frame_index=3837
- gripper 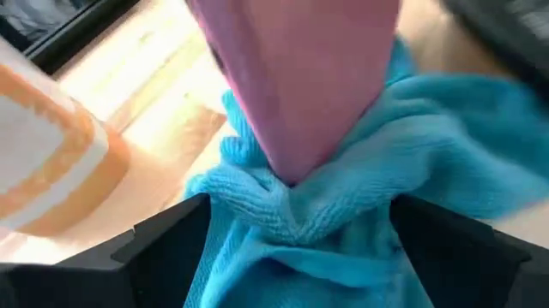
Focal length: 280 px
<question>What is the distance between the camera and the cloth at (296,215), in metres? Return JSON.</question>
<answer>{"estimate_m": 0.106}</answer>
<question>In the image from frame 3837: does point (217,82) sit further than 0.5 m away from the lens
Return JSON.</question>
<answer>{"estimate": false}</answer>
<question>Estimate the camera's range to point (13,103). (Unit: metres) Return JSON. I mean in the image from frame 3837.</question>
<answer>{"estimate_m": 0.123}</answer>
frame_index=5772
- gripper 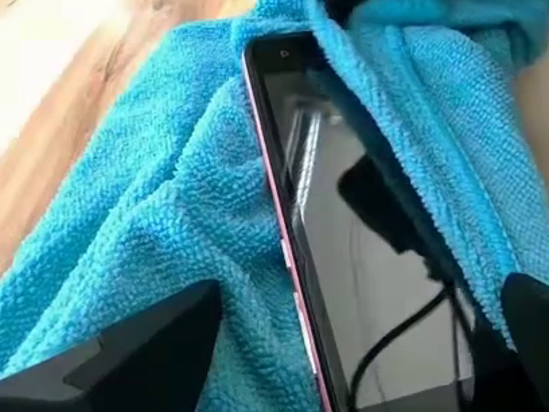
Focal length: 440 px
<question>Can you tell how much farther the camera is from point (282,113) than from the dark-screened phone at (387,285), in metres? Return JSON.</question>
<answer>{"estimate_m": 0.022}</answer>
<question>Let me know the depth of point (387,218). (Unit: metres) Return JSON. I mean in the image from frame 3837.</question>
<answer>{"estimate_m": 0.115}</answer>
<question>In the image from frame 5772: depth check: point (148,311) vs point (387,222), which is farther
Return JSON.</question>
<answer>{"estimate": "point (387,222)"}</answer>
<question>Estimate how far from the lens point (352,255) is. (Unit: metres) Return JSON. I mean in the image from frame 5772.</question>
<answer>{"estimate_m": 0.107}</answer>
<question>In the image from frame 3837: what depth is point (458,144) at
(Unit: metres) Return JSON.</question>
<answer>{"estimate_m": 0.115}</answer>
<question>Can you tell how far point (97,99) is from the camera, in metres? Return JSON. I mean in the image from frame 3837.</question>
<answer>{"estimate_m": 0.232}</answer>
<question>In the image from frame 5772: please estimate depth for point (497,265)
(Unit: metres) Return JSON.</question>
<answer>{"estimate_m": 0.099}</answer>
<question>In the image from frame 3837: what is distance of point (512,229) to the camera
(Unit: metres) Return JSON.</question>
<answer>{"estimate_m": 0.125}</answer>
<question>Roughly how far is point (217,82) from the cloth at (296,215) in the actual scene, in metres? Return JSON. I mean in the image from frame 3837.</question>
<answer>{"estimate_m": 0.146}</answer>
